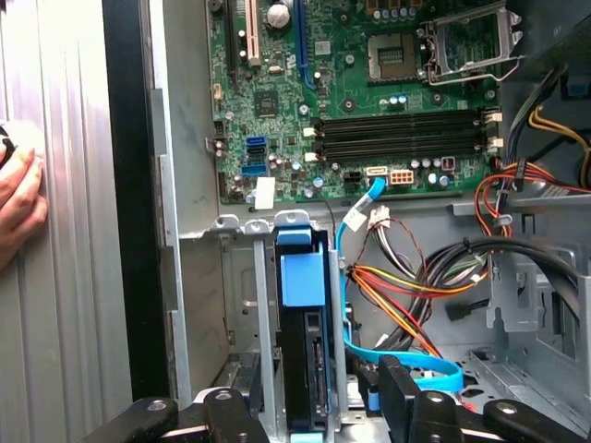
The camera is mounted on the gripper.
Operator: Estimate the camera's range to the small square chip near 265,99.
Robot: 32.3 centimetres
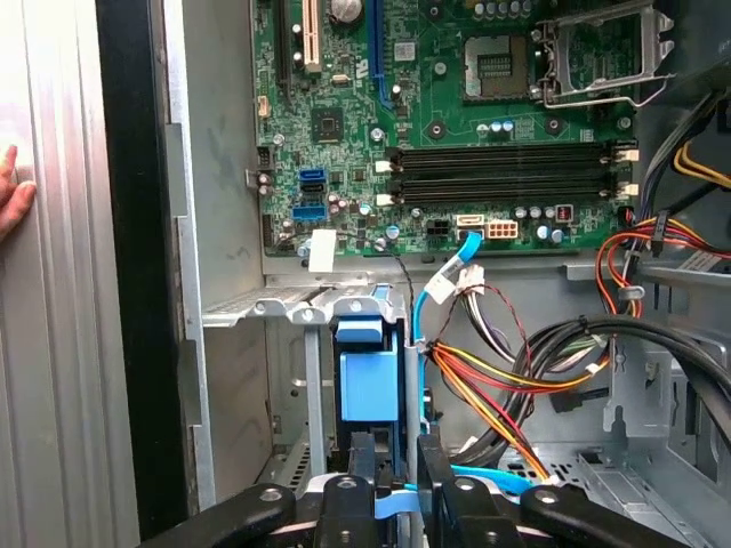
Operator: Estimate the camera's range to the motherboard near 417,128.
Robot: 29.8 centimetres
